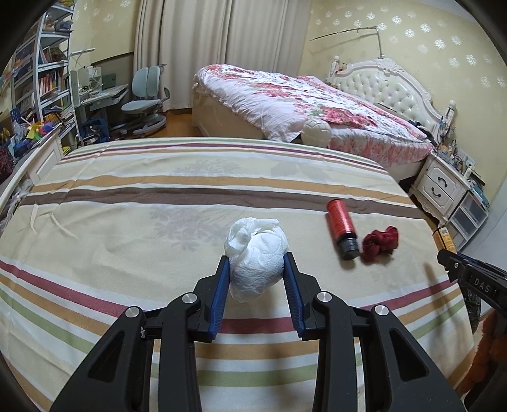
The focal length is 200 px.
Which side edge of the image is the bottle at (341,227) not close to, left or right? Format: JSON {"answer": "left"}
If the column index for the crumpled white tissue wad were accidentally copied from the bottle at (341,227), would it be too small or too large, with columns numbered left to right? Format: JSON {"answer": "too large"}
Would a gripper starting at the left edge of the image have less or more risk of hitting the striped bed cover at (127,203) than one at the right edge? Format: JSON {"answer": "more"}
